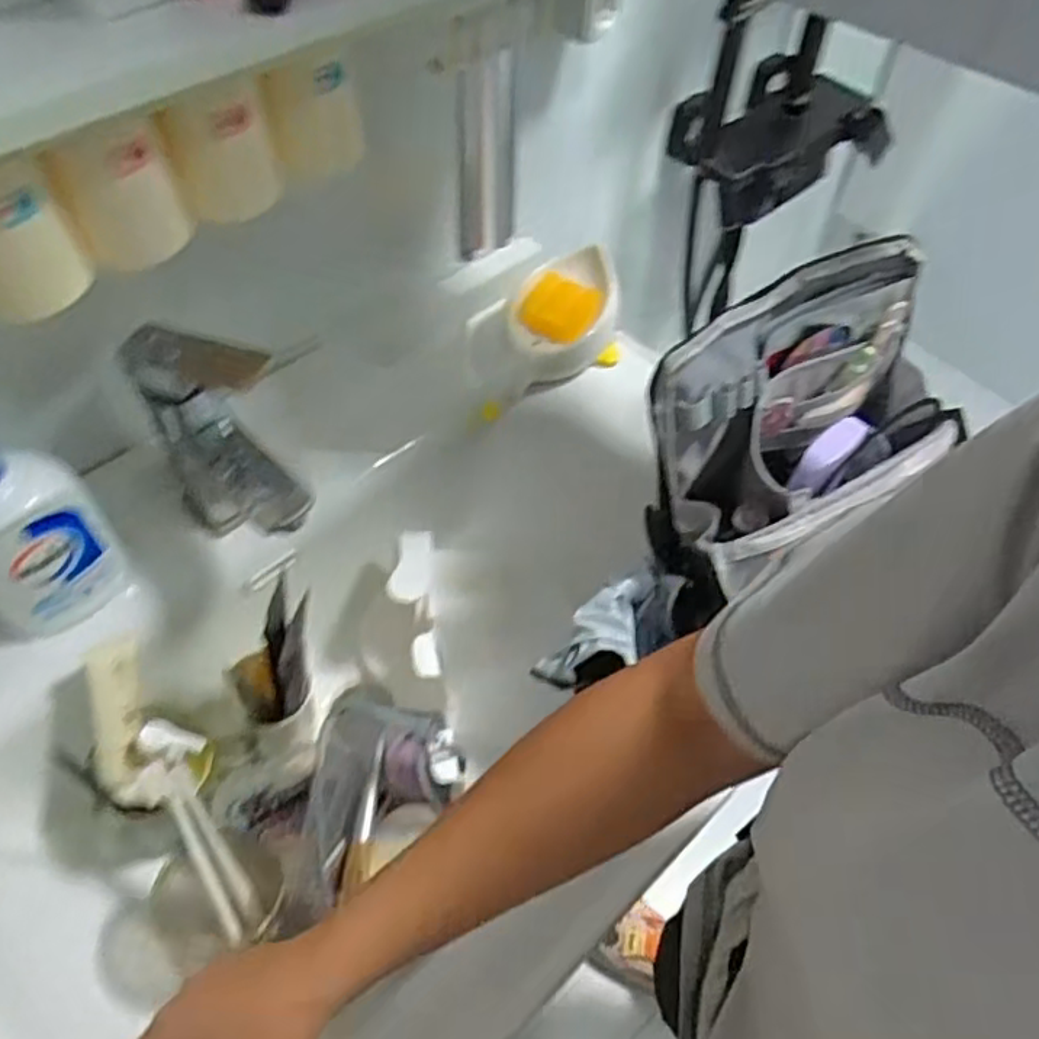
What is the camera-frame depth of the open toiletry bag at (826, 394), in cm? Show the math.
Edges: (911, 238), (668, 569)
Actual size across the view ≈ 28.9 cm
Size in the image = √((911 − 668)² + (569 − 238)²) = 411 px
Focal length ≈ 810 px
Depth = focal length × actual size / size in the image = 810 × 28.9 / 411 = 57.0 cm
